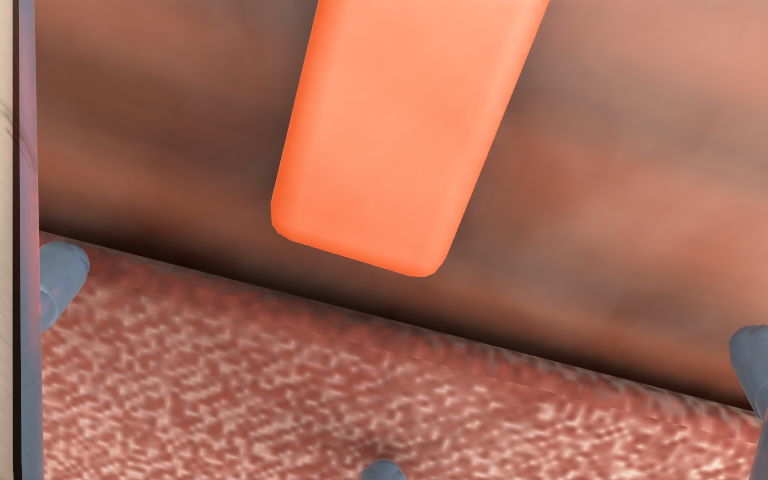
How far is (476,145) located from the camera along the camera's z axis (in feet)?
0.556

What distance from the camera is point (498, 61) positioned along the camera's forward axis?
15.8 cm

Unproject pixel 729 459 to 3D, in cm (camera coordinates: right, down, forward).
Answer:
(10.8, 6.9, 22.1)

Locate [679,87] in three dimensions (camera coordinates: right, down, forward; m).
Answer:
(0.078, -0.040, 0.187)

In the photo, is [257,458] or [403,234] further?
[257,458]

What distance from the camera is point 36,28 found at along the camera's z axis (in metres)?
0.196

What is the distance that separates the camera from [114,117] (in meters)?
0.207

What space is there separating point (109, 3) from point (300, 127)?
6.7 centimetres

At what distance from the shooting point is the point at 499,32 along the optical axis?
155 millimetres

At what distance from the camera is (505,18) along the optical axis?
0.153 m

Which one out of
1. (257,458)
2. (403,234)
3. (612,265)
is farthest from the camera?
(257,458)

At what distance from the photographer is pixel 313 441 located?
9.22 inches

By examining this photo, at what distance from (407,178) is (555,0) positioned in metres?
0.059

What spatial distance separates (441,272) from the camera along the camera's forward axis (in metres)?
0.223

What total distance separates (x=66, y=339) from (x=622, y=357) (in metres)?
0.179

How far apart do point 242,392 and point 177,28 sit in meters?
0.112

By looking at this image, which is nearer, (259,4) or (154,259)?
(259,4)

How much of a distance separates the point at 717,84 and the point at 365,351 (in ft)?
0.403

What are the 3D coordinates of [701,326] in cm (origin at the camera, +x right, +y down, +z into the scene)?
(10.0, 2.7, 22.3)

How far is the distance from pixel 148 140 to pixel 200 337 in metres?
0.061

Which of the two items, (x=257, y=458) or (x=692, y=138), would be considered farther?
(x=257, y=458)

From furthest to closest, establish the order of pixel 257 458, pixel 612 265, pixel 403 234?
pixel 257 458 > pixel 612 265 > pixel 403 234

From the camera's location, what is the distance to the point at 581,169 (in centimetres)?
20.1
